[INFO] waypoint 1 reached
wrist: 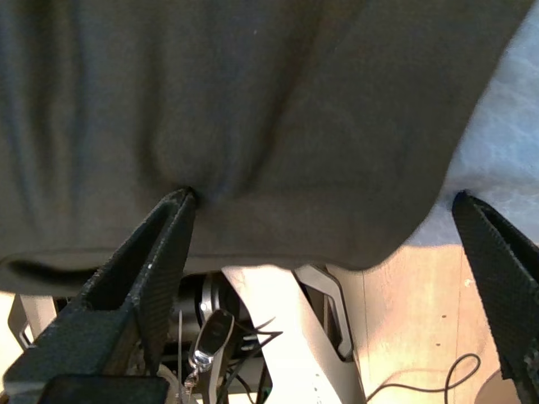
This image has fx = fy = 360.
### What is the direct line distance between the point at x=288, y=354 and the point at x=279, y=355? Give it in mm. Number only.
14

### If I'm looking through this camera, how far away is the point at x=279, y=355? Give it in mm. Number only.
506

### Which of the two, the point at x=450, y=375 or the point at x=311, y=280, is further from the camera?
point at x=450, y=375

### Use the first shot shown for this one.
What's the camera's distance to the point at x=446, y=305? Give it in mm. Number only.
716

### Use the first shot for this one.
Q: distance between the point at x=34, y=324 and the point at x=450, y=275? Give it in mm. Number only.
736

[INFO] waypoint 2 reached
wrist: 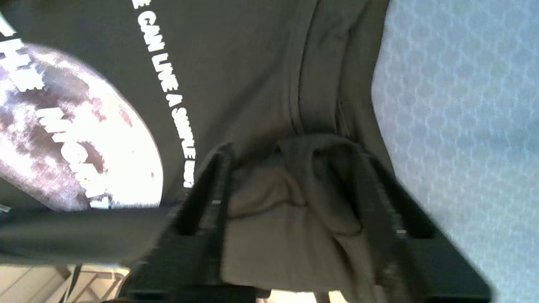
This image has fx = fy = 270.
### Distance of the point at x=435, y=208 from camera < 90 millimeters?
no

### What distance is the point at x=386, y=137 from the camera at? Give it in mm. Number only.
128

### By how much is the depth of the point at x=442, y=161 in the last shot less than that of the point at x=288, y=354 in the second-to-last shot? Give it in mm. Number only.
368

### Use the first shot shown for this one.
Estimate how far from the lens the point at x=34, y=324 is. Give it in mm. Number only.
605

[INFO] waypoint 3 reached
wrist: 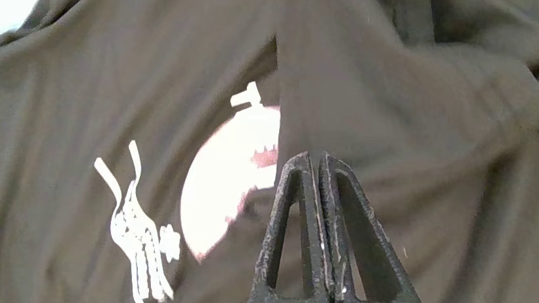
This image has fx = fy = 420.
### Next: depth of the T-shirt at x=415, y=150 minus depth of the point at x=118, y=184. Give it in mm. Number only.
-102

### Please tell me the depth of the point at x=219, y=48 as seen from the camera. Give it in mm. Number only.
249

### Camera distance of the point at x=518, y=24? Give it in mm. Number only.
185

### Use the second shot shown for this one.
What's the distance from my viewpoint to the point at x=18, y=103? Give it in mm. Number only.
163

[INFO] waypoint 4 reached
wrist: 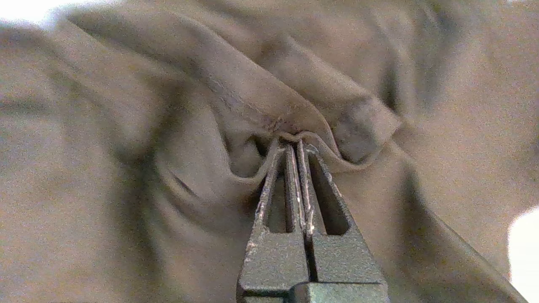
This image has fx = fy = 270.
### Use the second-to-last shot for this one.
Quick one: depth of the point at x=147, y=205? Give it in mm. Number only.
281

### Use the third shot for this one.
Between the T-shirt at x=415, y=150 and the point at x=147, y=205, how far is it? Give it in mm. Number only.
178

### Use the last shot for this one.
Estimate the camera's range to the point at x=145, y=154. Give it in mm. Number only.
123

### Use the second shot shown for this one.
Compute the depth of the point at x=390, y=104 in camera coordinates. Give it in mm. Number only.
128

